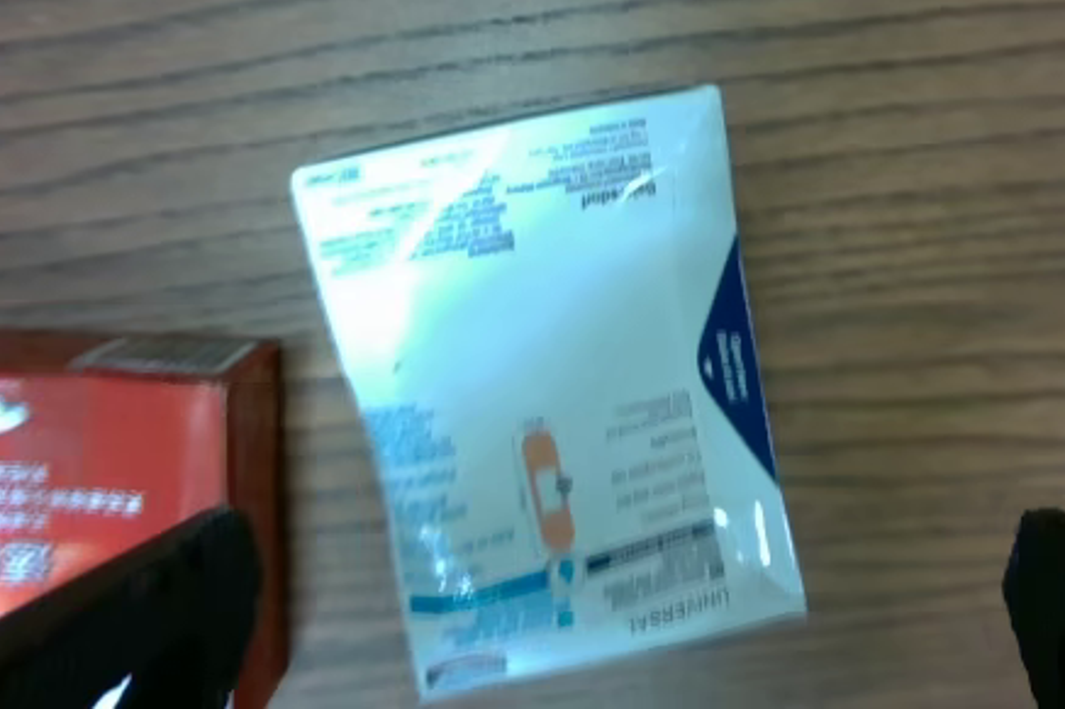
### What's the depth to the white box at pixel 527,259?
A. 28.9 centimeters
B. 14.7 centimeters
B. 14.7 centimeters

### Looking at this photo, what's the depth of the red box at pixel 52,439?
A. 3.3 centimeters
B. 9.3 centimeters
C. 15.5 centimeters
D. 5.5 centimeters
C. 15.5 centimeters

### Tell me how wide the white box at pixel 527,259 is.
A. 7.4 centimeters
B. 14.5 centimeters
A. 7.4 centimeters

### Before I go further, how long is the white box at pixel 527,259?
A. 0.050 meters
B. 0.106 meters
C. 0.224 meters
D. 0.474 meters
B. 0.106 meters

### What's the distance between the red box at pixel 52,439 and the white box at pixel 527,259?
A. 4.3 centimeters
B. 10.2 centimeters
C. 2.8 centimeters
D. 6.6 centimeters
B. 10.2 centimeters

